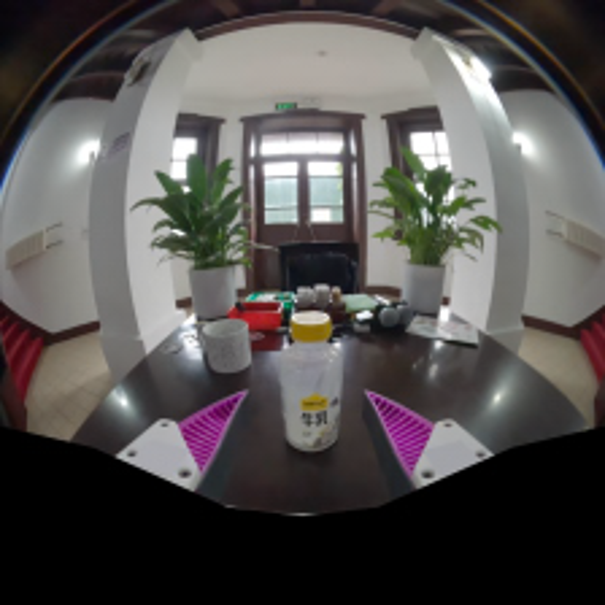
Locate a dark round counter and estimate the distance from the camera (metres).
(122, 406), 0.283 m

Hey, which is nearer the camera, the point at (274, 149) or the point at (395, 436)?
The point at (395, 436)

